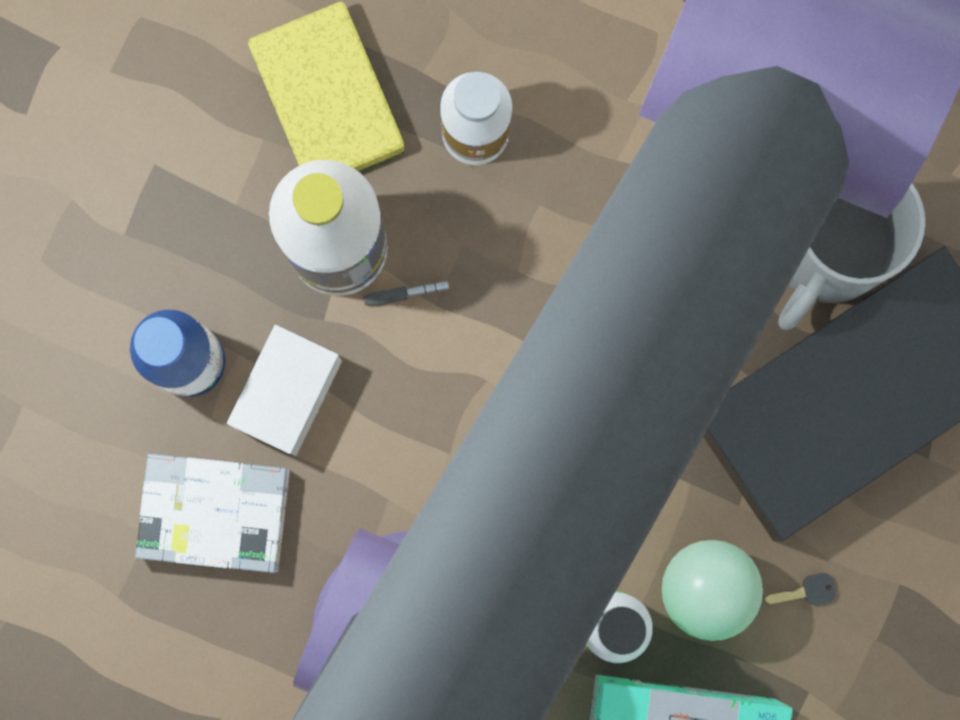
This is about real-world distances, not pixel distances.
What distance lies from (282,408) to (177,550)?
120mm

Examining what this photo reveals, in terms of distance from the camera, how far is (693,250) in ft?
2.54

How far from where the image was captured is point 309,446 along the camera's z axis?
137.5 centimetres

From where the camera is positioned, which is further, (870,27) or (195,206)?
(195,206)

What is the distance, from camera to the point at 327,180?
1.18 m

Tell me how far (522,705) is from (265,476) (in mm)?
635

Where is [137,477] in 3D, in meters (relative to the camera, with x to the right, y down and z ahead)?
(-0.235, 0.081, 1.372)

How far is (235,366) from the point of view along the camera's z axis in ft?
4.53

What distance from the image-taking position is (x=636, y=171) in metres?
0.80

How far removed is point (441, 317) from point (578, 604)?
25.82 inches

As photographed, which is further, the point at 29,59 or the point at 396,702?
the point at 29,59

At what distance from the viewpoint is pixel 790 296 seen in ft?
4.55

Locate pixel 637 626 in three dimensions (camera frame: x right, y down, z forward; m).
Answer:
(0.098, 0.166, 1.247)

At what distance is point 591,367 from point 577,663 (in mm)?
641

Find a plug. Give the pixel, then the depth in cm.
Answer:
(402, 293), 137.5 cm

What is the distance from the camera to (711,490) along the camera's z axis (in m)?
1.38

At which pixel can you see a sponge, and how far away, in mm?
(327,91), 1369 mm

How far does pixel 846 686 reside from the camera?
136.4cm
